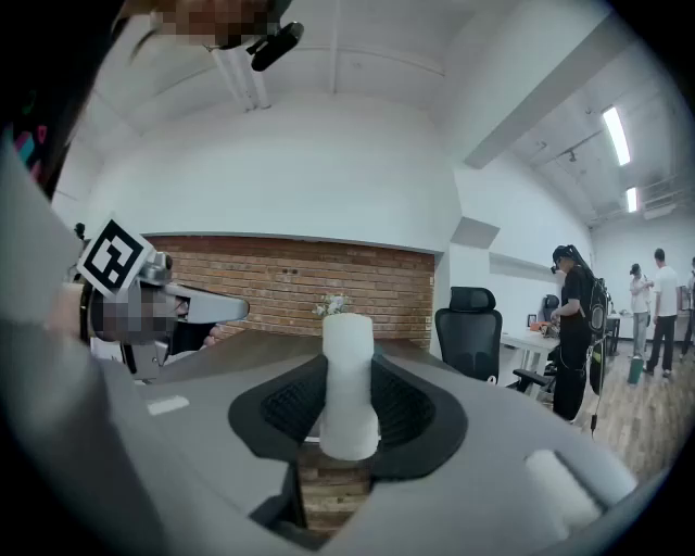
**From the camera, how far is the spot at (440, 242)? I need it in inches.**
42.9

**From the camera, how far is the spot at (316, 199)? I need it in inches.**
40.2

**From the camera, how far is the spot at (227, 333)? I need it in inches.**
39.4

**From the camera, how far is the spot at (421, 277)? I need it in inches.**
46.9

